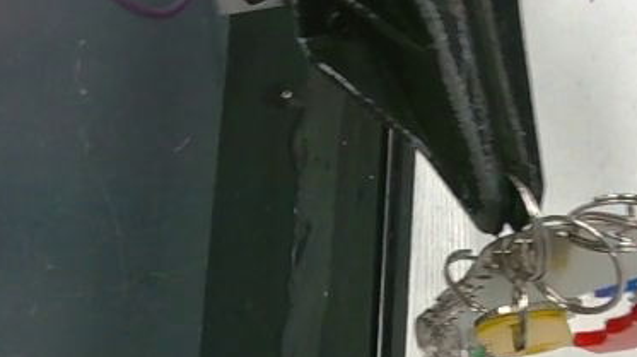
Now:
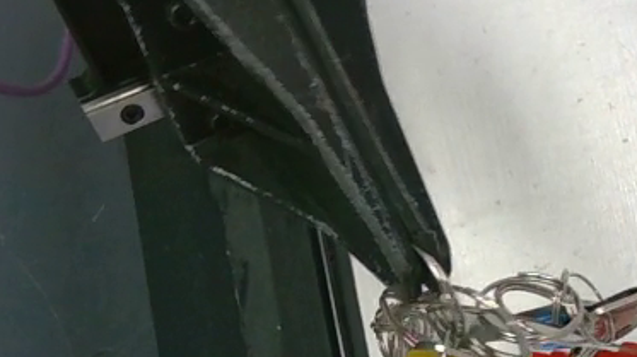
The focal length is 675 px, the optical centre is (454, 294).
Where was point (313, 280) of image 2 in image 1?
[370, 257]
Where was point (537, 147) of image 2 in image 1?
[618, 180]
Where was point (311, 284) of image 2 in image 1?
[367, 260]
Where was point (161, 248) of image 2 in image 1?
[233, 192]
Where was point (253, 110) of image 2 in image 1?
moved
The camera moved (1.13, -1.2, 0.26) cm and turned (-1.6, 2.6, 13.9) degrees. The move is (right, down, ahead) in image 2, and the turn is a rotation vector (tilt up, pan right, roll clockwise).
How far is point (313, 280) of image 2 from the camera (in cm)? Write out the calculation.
In image 1: (370, 257)
Lens distortion: small
With the camera's turn undone = (370, 257) rotated by (1.6, -2.6, -13.9) degrees = (330, 263)
Parallax in x = 330 - 313 = 17 px
Pixels from centre = 330 - 454 = -124 px
Depth = (focal length * move right - pixels from centre * move ahead) / parallax = (675 * 1.13 - (-124) * 0.26) / 17 = (762.75 - (-32.24)) / 17 = 794.99 / 17 = 46.8 cm
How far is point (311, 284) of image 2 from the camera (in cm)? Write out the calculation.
In image 1: (367, 260)
Lens distortion: small
With the camera's turn undone = (367, 260) rotated by (1.6, -2.6, -13.9) degrees = (328, 267)
Parallax in x = 328 - 311 = 17 px
Pixels from centre = 328 - 454 = -126 px
Depth = (focal length * move right - pixels from centre * move ahead) / parallax = (675 * 1.13 - (-126) * 0.26) / 17 = (762.75 - (-32.76)) / 17 = 795.51 / 17 = 46.8 cm
